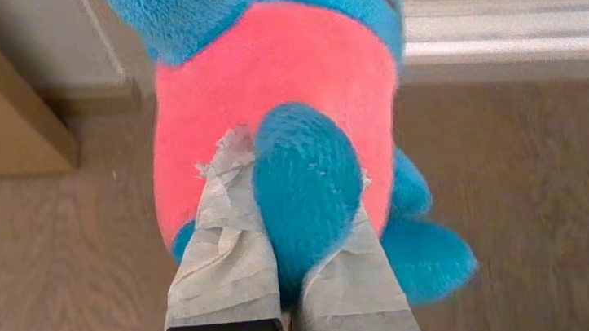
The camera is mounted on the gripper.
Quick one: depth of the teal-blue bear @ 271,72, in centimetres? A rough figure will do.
Its depth is about 12 cm.

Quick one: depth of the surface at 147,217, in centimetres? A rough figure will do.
Its depth is about 69 cm.

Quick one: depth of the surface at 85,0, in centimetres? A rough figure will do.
Its depth is about 54 cm.

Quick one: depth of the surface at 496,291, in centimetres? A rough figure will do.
Its depth is about 70 cm.

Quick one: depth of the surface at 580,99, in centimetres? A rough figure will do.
Its depth is about 80 cm.

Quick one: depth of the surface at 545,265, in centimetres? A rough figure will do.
Its depth is about 71 cm.

